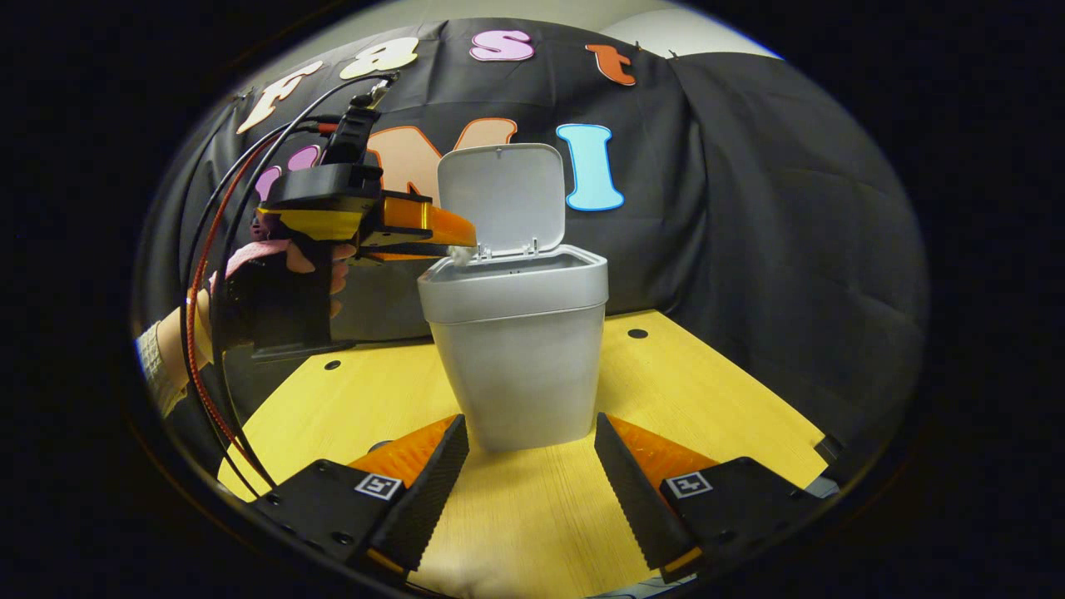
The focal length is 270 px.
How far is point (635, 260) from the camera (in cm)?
69.7
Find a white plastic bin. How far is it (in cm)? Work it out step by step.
Pixel: (512, 306)
Edges: (422, 305), (607, 288)
Size in pixels = √((607 − 422)² + (305 − 288)²) = 186 px
True size ≈ 18.3 cm
Distance from the camera = focal length × true size / size in pixels = 270 × 18.3 / 186 = 26.6 cm
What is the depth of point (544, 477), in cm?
29.5
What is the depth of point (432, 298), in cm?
24.2
